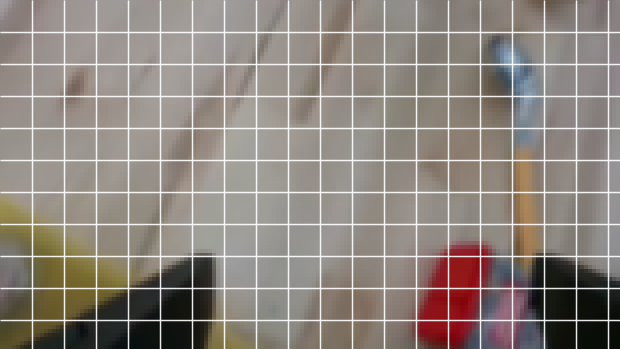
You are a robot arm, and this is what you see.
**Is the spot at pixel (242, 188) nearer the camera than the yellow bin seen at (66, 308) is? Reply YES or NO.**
NO

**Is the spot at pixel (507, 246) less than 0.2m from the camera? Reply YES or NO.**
NO

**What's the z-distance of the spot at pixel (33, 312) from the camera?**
Approx. 0.252m

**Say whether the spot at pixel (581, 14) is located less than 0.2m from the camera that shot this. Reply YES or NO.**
NO

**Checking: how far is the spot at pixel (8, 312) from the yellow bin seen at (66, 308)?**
Approx. 0.057m

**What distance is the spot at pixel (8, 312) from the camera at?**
Approx. 0.203m

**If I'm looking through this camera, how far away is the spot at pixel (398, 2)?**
Approx. 0.369m

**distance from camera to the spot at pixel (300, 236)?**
Approx. 0.309m

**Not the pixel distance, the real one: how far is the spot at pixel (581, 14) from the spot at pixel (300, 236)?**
Approx. 0.332m

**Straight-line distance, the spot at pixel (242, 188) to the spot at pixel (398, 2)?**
Approx. 0.184m

